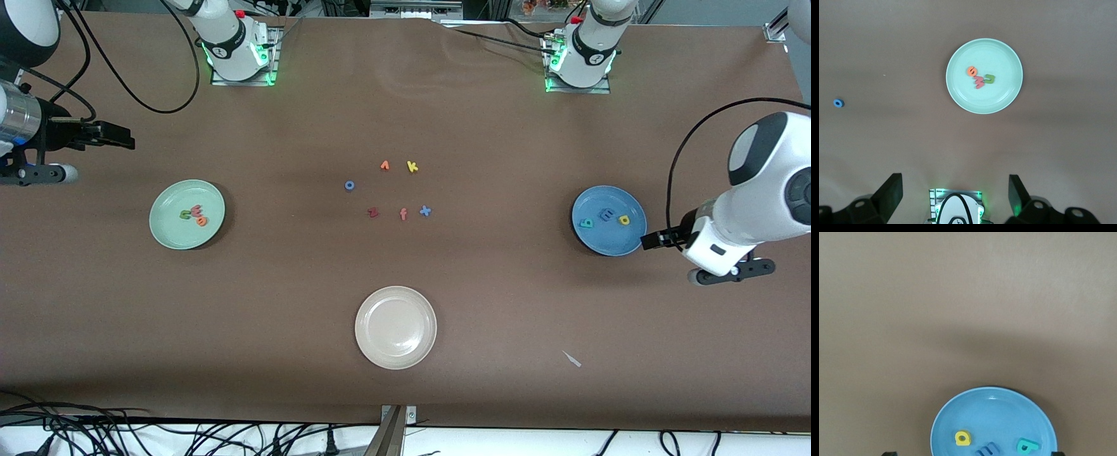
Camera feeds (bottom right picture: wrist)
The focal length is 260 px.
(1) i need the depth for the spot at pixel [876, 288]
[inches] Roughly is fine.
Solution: About 16 inches.
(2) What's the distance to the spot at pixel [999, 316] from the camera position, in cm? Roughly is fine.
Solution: The camera is 38 centimeters from the spot at pixel [999, 316].
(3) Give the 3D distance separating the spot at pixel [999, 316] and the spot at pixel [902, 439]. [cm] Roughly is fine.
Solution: Straight line: 27 centimeters.
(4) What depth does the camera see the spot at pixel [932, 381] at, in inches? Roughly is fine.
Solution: Its depth is about 17 inches.
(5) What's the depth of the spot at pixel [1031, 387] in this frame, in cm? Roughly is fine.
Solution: 39 centimeters.
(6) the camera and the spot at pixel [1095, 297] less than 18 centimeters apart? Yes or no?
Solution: No
